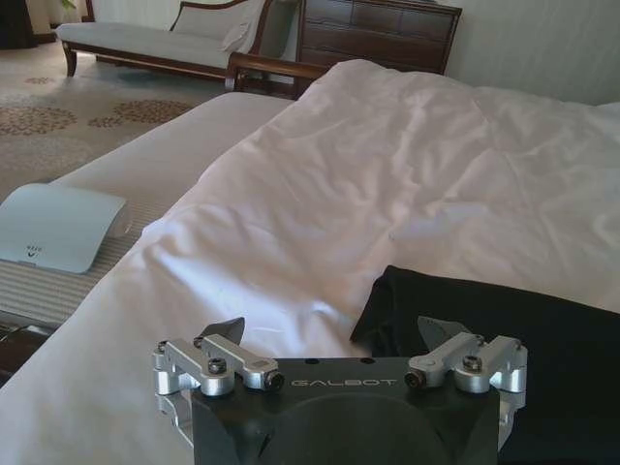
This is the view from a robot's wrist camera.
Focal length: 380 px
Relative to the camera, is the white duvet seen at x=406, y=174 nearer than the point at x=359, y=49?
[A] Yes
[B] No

A

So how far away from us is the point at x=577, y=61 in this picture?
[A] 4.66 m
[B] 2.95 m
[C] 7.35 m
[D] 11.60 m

B

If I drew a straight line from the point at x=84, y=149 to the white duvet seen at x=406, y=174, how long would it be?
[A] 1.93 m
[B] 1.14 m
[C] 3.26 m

A

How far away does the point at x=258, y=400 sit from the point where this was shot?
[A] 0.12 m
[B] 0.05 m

A

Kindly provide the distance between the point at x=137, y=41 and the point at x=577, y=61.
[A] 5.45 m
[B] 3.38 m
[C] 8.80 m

B

